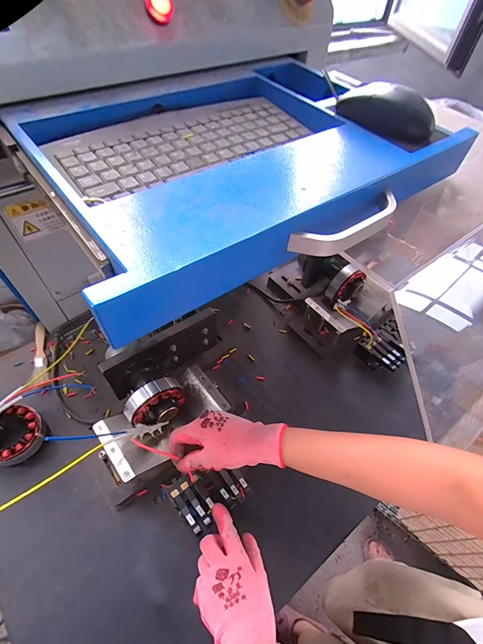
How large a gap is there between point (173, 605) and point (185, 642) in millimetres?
40

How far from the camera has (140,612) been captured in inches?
14.25

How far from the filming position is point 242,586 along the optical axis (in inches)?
12.53

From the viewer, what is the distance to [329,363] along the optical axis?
0.597 metres

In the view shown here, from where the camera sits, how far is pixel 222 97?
17.63 inches

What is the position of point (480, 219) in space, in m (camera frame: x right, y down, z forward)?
(0.904, -0.375, 1.214)

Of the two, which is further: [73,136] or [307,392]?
[307,392]

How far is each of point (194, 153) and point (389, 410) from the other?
0.497 metres

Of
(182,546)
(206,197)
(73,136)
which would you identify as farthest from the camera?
(182,546)

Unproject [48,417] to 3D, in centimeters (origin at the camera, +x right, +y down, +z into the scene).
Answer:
(-31.6, 16.0, 50.8)

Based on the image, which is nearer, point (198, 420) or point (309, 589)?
point (198, 420)

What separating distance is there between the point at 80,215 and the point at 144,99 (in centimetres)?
23.7

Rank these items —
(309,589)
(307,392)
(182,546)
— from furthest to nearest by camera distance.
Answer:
(309,589) → (307,392) → (182,546)

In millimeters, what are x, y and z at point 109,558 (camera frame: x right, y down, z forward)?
(-178, 323, 398)

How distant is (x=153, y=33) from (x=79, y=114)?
0.134 meters

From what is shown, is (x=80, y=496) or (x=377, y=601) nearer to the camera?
(x=80, y=496)

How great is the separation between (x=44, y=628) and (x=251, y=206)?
0.532 metres

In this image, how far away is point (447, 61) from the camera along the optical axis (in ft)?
3.741

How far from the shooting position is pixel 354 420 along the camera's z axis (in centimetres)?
53.3

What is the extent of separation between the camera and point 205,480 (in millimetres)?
432

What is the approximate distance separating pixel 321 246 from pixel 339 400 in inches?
14.16

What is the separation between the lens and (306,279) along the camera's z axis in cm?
66.5

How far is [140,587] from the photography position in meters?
0.377
